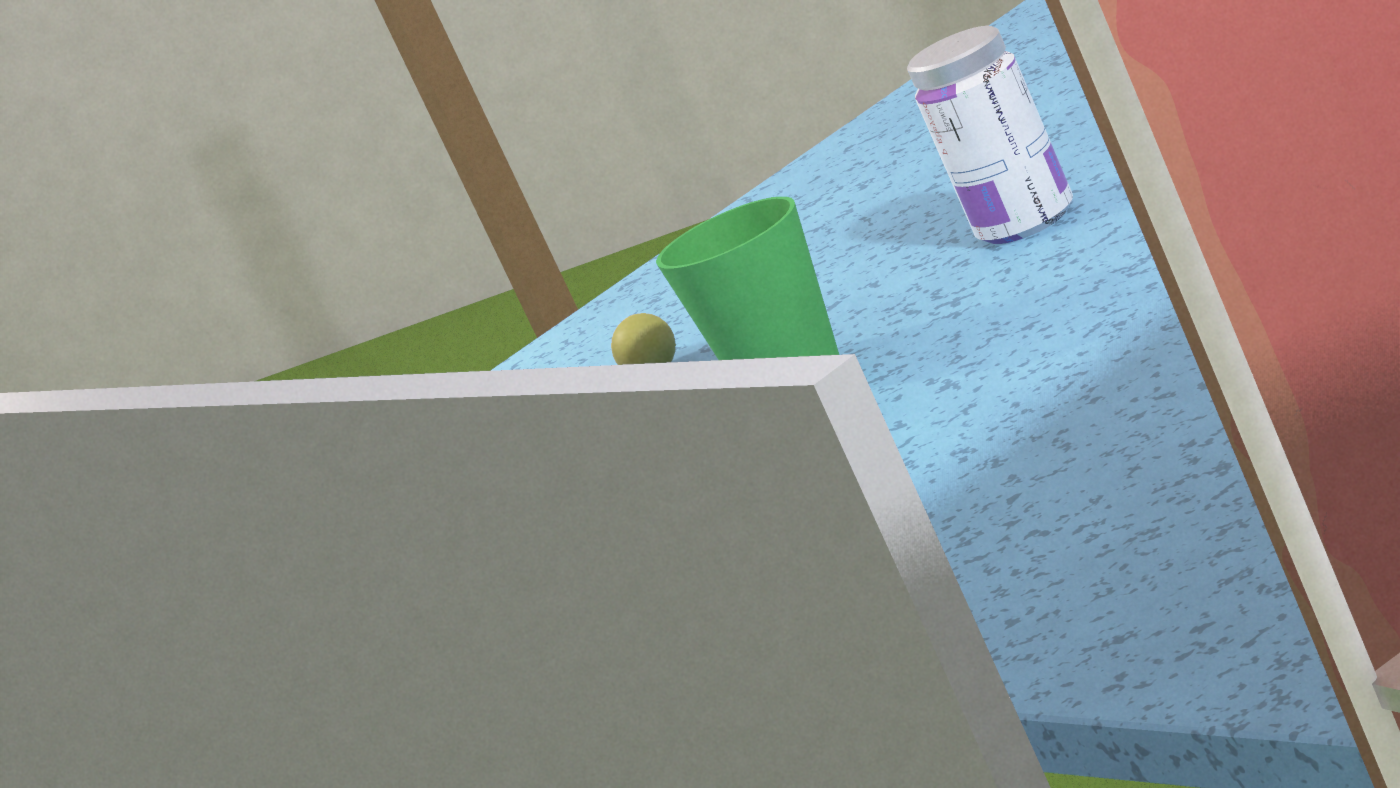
1. Estimate the camera's range to the jar at pixel x=989, y=135.
(A) 3.3 feet
(B) 6.6 feet
B
2. Which sits closer to the camera, the cup at pixel x=751, y=283 or the point at x=691, y=632, in this frame?
(A) the point at x=691, y=632
(B) the cup at pixel x=751, y=283
A
3. Give me the depth of the point at x=974, y=90.
(A) 12.2 feet
(B) 6.5 feet
B
4. Seen from the camera, which is farther off, the ball at pixel x=643, y=340 or the point at x=434, y=228?
(A) the ball at pixel x=643, y=340
(B) the point at x=434, y=228
B
5. Estimate depth: the point at x=938, y=593.
(A) 8.5 feet
(B) 13.0 feet
(C) 3.7 feet
(D) 5.6 feet
C
6. Tell me how far into the scene the point at x=860, y=583 sits, measured from the camera.
(A) 7.3 feet
(B) 3.7 feet
B
7. how far away is the point at x=982, y=208 from the camera in this shot
(A) 10.5 feet
(B) 16.6 feet
(C) 4.2 feet
(D) 6.6 feet
D
